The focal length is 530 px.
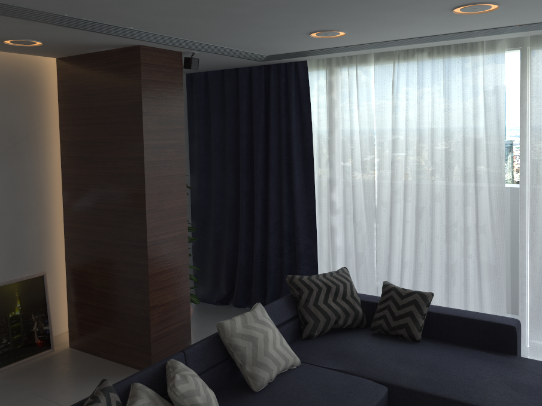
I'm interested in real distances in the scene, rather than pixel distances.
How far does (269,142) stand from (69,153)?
1.88 meters

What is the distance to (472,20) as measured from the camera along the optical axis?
3263 mm

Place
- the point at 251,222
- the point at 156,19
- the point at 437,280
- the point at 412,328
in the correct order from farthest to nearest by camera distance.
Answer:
1. the point at 251,222
2. the point at 437,280
3. the point at 412,328
4. the point at 156,19

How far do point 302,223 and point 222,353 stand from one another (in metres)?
2.08

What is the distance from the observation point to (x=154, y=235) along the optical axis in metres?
4.18

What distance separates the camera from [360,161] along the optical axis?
4.86 m

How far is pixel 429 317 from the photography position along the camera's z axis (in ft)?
13.2

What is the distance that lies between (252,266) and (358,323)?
1.77 m

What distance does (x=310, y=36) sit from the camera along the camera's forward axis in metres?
3.73

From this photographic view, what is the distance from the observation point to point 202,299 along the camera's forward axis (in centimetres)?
610

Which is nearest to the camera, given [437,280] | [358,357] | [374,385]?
[374,385]

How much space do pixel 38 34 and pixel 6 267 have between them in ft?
6.55

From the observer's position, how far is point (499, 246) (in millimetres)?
4295

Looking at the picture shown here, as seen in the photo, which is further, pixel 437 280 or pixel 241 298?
pixel 241 298

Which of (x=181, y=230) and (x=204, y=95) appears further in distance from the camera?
(x=204, y=95)

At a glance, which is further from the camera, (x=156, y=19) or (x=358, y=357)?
(x=358, y=357)

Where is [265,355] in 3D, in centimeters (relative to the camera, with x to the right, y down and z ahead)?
(-3, 93, 333)

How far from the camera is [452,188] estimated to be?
14.5 feet

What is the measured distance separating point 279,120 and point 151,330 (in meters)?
2.32

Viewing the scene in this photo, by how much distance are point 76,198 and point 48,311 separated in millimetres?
1036

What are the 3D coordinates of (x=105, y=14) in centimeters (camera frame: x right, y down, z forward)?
(-93, -106, 292)

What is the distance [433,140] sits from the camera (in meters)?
4.47

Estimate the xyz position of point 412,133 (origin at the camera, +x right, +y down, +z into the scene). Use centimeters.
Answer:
(124, -62, 461)
